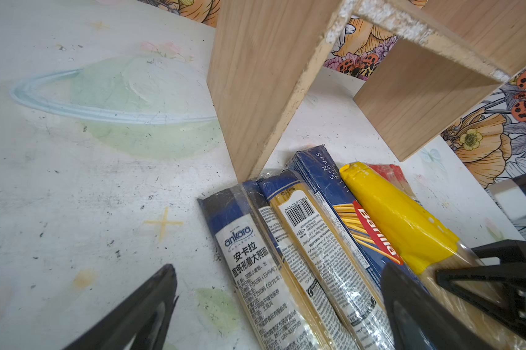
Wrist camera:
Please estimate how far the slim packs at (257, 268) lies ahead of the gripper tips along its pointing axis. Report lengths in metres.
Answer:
I'd say 0.063 meters.
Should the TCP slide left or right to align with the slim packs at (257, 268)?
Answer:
Left, that's it.
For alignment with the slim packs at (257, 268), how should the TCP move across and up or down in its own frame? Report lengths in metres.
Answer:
Move 0.018 meters left and 0.076 meters down.
